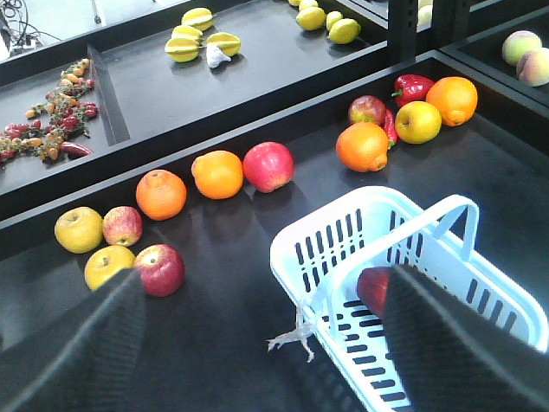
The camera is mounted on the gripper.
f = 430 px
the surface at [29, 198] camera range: 85.7 centimetres
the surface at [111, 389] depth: 9.8 centimetres
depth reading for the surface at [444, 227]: 48.9 centimetres
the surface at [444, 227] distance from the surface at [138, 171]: 56.1 centimetres
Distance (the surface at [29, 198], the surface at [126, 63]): 61.3 centimetres
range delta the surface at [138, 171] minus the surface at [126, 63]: -48.7 centimetres
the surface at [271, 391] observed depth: 56.3 centimetres
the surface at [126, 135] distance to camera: 101.5 centimetres
